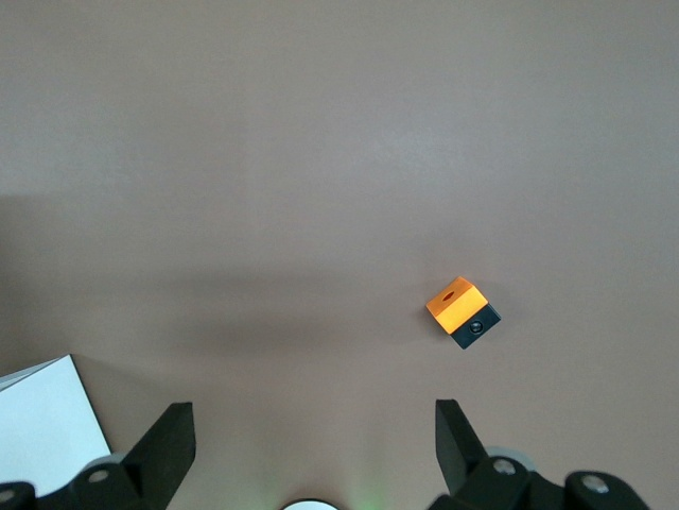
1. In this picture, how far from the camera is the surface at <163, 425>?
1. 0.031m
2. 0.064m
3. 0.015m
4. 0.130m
4.
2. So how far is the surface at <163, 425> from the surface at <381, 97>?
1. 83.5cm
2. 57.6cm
2.
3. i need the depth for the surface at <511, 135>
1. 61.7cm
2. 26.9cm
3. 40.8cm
1.
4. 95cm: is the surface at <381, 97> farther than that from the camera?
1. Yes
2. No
2.
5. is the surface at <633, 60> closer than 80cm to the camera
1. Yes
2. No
1.
